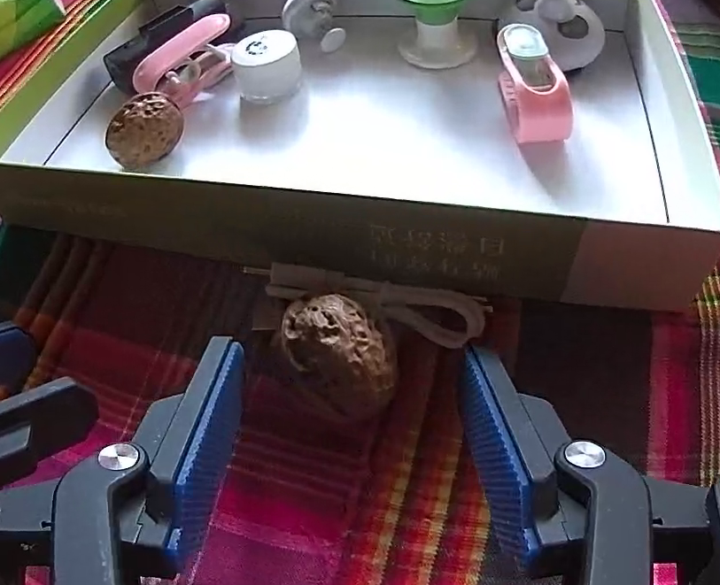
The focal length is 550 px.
The camera sees the spot at (555, 313) at a depth of 13.9 cm.
The distance from the camera to the spot at (290, 215) is 13.3 cm.
Of the pair the spot at (149, 534) and the spot at (685, 248), the one farther out is the spot at (685, 248).
Measured point to point, the spot at (685, 248) and the spot at (290, 215) are 9.7 cm apart.
Comparing the spot at (108, 412) and the spot at (271, 65), the more distant object is the spot at (271, 65).
The camera sees the spot at (423, 507) at a depth of 11.9 cm.
From the spot at (271, 65) to the spot at (555, 313) it is 13.3 cm.
